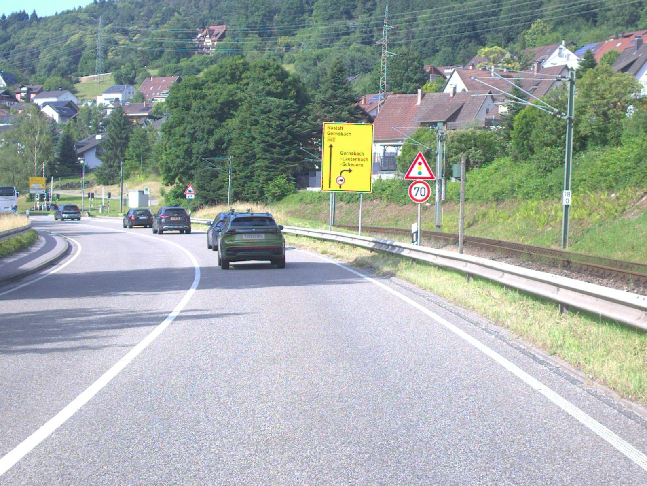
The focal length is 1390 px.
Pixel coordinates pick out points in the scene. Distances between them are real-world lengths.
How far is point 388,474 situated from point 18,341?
8.85 meters

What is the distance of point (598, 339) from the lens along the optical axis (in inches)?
528

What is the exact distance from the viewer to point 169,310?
20.3m

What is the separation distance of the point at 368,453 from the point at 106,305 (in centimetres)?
1357

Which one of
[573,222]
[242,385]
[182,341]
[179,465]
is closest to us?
[179,465]

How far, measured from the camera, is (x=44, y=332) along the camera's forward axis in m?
16.9

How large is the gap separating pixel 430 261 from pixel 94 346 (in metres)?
15.7

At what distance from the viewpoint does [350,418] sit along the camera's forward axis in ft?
32.3

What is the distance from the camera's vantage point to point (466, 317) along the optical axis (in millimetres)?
18054

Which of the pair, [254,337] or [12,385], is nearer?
[12,385]

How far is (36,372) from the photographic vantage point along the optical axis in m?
12.7

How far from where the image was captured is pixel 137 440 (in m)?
8.97

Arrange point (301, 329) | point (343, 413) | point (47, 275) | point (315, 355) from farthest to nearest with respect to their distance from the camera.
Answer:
point (47, 275) > point (301, 329) > point (315, 355) > point (343, 413)

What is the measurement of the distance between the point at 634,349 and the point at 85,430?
5.39 metres

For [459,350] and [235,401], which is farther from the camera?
[459,350]

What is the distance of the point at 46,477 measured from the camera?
7.67 metres

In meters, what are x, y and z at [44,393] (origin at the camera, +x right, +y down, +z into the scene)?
(-2.26, 1.21, 11.26)

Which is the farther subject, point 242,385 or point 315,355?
point 315,355

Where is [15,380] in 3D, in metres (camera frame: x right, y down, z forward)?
(-2.69, 1.19, 12.13)

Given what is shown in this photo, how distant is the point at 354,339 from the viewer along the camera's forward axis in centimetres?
1553

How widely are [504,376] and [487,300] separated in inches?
291

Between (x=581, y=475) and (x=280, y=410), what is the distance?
2.99m

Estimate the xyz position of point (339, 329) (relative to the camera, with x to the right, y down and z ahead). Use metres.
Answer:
(0.19, 1.04, 16.67)
